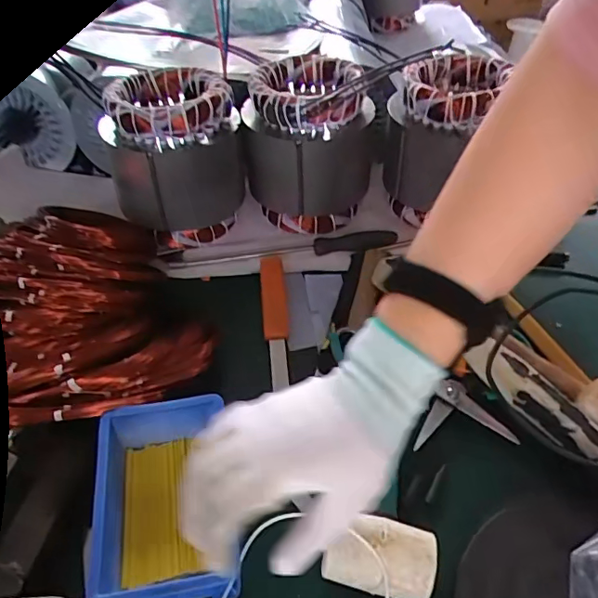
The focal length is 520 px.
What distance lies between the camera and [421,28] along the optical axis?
4.380 ft

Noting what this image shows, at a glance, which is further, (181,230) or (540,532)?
(181,230)

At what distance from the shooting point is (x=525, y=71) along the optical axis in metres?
0.288

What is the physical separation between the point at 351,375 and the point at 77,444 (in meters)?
0.260

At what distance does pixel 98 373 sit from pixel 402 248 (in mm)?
386

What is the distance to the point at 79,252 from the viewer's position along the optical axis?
1.751 ft

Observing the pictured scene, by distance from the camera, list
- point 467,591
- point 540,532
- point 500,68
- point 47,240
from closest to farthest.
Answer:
1. point 467,591
2. point 540,532
3. point 47,240
4. point 500,68

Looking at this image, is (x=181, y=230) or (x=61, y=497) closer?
(x=61, y=497)

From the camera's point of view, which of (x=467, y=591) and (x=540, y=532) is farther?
(x=540, y=532)

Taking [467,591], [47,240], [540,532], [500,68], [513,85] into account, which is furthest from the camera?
[500,68]

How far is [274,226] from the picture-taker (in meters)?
0.700

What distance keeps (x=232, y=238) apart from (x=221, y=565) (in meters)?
0.454

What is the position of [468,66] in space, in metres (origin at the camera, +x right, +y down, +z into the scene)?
(0.207, -0.284, 0.637)

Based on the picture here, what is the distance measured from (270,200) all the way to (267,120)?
0.100 meters

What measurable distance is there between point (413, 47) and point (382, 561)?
1.356m

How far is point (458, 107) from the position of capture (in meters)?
0.557

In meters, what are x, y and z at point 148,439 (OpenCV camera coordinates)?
(-0.127, 0.119, 0.440)

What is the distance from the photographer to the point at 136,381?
450 millimetres

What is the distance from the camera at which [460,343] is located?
0.320 m

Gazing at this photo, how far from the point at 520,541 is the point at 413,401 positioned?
0.170m

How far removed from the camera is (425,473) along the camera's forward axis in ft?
1.421

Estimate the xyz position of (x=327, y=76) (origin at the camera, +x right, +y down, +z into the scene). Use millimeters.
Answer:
(36, -282, 662)

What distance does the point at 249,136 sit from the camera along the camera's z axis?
604mm
